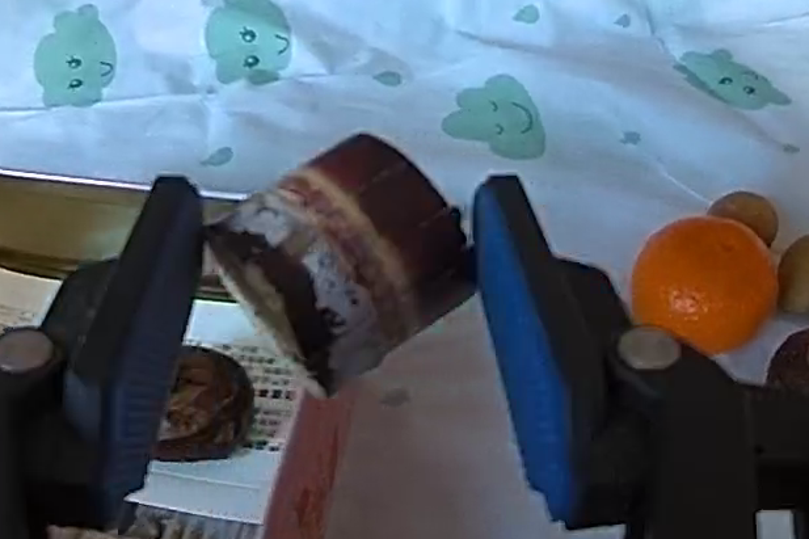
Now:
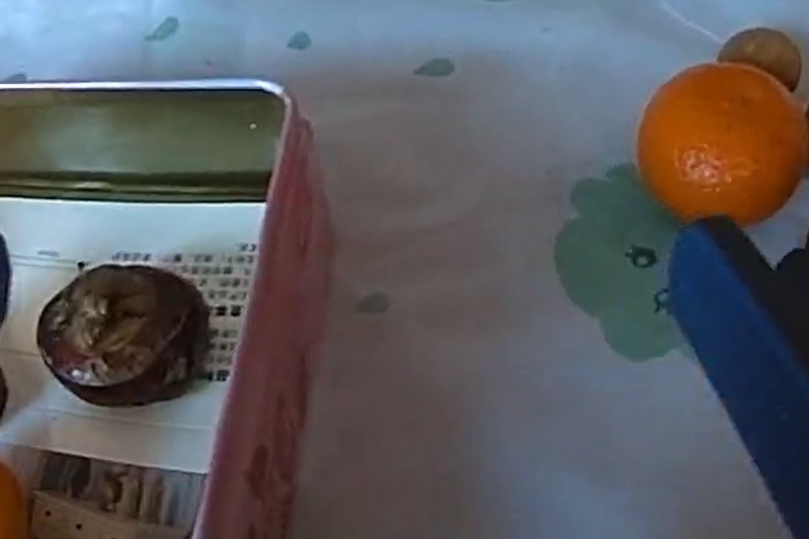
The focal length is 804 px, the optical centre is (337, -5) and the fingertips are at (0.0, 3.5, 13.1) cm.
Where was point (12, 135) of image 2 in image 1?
[79, 226]
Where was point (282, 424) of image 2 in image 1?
[320, 479]
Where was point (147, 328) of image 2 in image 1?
[205, 395]
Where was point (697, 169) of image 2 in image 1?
[679, 301]
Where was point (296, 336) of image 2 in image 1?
[334, 411]
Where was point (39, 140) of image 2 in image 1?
[105, 234]
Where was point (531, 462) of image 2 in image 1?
[523, 531]
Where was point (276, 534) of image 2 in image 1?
out of view
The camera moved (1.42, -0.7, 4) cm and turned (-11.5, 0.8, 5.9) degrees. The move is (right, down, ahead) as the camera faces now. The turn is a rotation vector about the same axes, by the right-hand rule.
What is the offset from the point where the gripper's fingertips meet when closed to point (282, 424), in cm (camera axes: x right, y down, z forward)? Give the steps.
Same point in image 1: (320, 479)
Lens distortion: too large to triangulate
Depth by eye ≈ 14.6 cm
Right of the camera ≈ -1.1 cm
Down from the camera ≈ 8.7 cm
Offset = (right, down, depth) - fingertips = (-1.1, 8.7, 14.6) - (0.0, 3.5, 13.1) = (-1.1, 5.2, 1.5) cm
Is that point where the fingertips would close? no
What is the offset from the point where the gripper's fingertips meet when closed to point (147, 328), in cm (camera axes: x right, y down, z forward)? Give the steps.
Same point in image 1: (205, 395)
Lens distortion: too large to triangulate
Depth by eye ≈ 16.7 cm
Right of the camera ≈ -4.3 cm
Down from the camera ≈ 7.5 cm
Offset = (right, down, depth) - fingertips = (-4.3, 7.5, 16.7) - (0.0, 3.5, 13.1) = (-4.3, 4.0, 3.6) cm
Is that point where the fingertips would close? no
